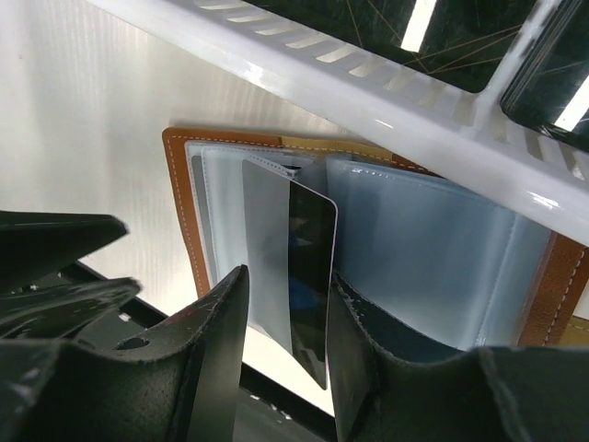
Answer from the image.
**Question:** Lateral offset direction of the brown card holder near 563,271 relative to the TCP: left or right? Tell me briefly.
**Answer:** Should be right.

